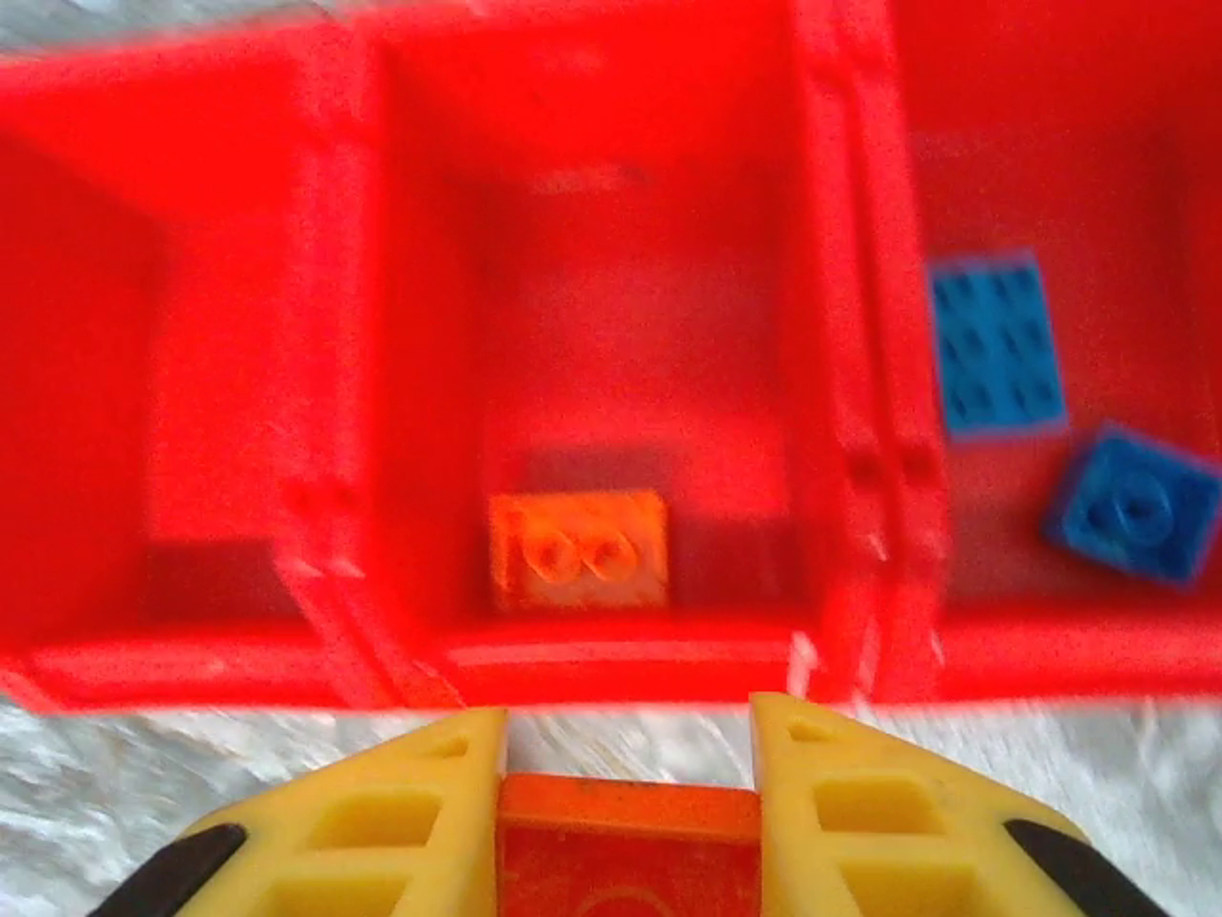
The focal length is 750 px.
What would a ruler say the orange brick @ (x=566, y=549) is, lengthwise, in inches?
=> 1.9 in
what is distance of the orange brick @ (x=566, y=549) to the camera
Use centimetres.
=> 21.3 cm
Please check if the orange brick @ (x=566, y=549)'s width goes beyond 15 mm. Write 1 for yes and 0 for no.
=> 1
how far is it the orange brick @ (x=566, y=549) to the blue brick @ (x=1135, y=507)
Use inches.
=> 6.0 in
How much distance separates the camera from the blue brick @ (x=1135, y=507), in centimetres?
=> 19.4 cm
